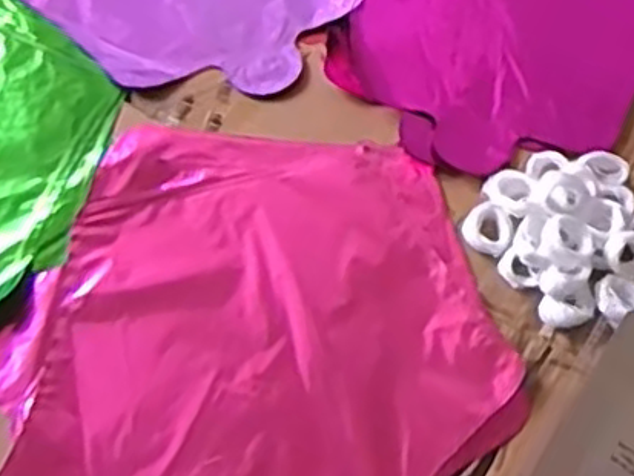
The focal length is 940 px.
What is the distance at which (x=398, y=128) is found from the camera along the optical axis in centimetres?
55.2

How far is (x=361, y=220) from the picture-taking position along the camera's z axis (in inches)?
20.55

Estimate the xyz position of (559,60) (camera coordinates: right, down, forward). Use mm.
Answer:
(154, -113, 576)

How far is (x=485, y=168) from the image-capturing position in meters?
0.532

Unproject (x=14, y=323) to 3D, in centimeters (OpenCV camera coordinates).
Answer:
(-15.3, 4.2, 51.7)

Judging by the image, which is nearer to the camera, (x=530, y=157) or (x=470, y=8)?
(x=530, y=157)

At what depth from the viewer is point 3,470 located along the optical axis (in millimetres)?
477

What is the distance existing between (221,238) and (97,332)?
0.078 metres

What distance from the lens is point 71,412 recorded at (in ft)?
1.603

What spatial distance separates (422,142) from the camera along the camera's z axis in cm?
54.6

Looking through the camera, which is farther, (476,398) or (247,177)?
(247,177)

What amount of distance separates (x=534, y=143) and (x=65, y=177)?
26.8cm

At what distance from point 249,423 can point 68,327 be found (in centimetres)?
10.8

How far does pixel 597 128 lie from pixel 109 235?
0.286 metres

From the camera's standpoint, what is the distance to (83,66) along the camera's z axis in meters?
0.596

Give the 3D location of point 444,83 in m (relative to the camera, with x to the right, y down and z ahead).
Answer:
(0.078, -0.094, 0.563)

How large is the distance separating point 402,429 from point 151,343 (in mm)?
136

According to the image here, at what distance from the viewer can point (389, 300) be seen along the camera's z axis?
0.501 metres

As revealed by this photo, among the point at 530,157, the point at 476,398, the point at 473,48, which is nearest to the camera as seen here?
the point at 476,398

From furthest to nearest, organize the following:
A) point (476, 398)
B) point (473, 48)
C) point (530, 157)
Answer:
point (473, 48) → point (530, 157) → point (476, 398)

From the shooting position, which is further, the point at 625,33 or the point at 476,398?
the point at 625,33

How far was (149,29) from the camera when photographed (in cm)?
60.3

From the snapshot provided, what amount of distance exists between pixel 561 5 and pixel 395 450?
0.319 metres
